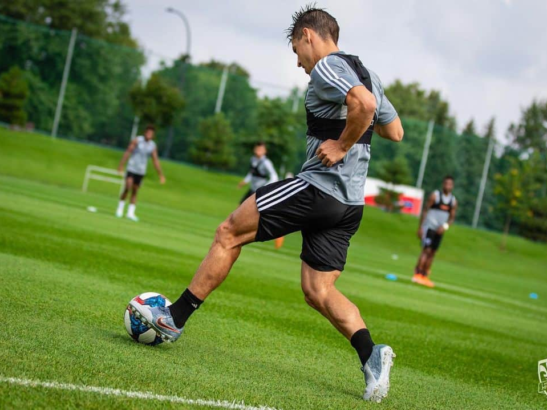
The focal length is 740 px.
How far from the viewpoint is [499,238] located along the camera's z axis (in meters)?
44.1

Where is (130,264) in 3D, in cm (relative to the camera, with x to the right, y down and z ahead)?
(-188, 79, 969)

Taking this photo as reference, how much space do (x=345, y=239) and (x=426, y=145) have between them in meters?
41.7

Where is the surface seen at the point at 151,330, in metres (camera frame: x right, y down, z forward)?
(-0.80, 0.83, 4.86)

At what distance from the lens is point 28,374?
12.0ft

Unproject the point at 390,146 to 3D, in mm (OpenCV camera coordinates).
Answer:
(7174, -3605, 45198)

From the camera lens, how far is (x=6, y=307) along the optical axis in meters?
5.31

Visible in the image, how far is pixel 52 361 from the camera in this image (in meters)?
4.00

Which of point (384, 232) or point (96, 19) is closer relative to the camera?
point (384, 232)

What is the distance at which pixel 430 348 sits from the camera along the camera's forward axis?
7473 mm

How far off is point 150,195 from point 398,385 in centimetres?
3119

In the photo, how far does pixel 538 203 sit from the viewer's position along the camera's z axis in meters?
43.6

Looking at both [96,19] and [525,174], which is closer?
[525,174]

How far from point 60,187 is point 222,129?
45.0ft

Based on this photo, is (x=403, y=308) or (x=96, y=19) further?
(x=96, y=19)

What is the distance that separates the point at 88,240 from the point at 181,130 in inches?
1278

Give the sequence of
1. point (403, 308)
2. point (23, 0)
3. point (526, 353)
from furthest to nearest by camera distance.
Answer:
point (23, 0) → point (403, 308) → point (526, 353)

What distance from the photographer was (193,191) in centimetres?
3931

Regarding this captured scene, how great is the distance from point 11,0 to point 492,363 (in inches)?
2415

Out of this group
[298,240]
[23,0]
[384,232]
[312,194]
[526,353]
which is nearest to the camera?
[312,194]

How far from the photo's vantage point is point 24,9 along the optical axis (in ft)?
200

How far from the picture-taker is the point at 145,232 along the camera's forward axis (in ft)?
50.7

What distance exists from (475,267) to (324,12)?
32.5 metres
